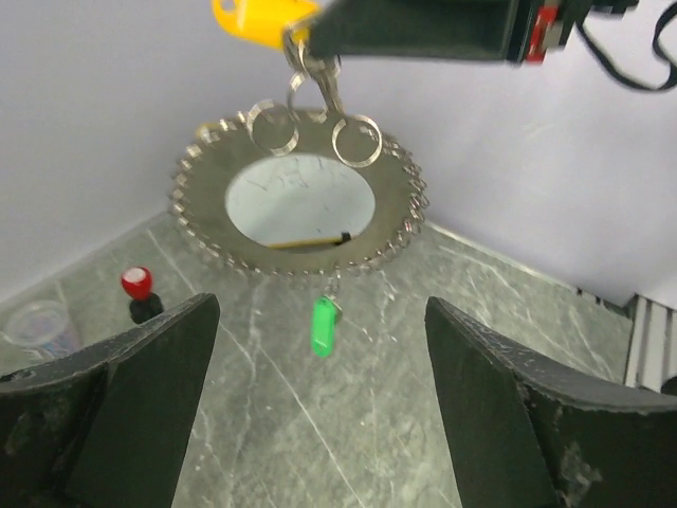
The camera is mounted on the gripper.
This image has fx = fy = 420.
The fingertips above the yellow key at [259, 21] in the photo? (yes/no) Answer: No.
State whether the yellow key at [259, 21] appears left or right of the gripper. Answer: left
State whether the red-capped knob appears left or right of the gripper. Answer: left
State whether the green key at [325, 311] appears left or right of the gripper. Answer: left
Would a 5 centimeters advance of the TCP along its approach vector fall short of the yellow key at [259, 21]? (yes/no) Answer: Yes.
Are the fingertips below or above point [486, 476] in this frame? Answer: Above.
